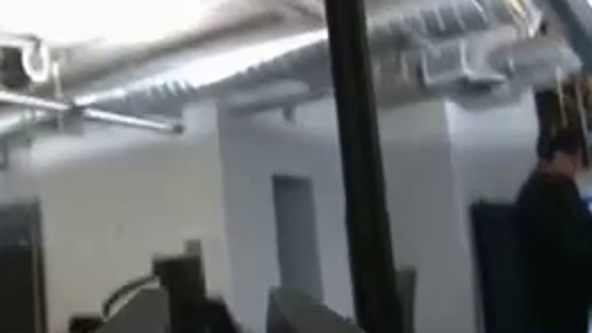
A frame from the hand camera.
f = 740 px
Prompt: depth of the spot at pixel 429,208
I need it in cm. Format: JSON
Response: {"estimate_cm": 495.2}

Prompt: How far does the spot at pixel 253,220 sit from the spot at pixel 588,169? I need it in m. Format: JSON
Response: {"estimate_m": 2.130}

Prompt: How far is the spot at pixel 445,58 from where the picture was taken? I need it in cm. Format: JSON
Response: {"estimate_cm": 508.8}

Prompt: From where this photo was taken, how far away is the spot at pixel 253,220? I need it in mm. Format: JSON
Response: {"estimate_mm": 5322}

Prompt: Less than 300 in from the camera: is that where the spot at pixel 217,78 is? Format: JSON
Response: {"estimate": true}

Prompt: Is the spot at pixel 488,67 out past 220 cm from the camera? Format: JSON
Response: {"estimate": true}

